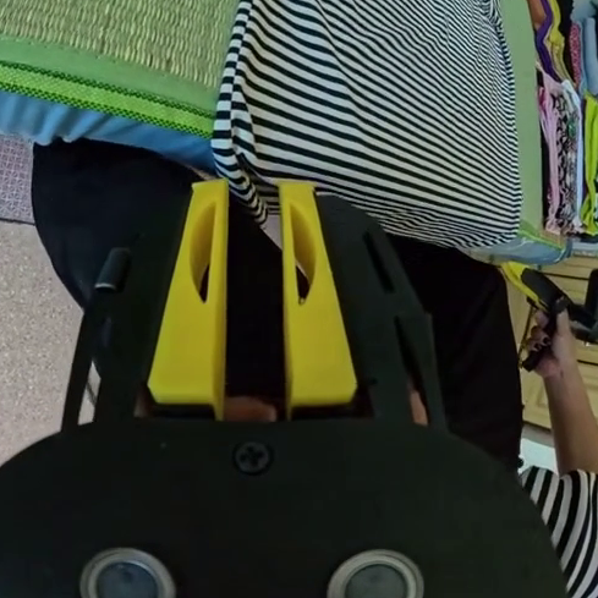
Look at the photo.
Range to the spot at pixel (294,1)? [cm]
It's 17.8 centimeters away.

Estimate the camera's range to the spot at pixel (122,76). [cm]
Somewhere near 12.9 centimeters.

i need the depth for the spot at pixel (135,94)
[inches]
Roughly 5.4 inches.

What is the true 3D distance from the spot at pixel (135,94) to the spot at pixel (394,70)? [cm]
24.9 centimeters or so.

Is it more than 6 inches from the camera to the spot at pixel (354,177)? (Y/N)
Y.

